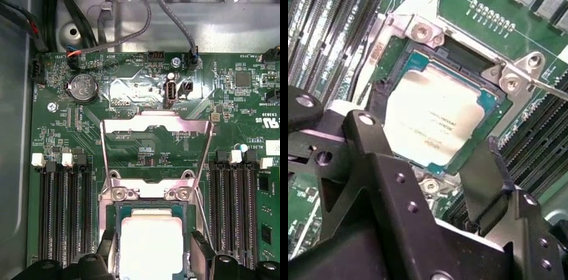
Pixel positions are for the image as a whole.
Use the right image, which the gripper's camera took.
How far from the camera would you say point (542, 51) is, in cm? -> About 14.9 cm from the camera.
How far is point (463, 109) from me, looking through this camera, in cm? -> Approximately 15.5 cm.
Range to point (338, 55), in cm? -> I'd estimate 14.6 cm.
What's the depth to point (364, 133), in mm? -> The camera is 100 mm from point (364, 133).
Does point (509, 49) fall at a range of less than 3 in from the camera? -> No
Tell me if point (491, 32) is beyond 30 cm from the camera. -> No
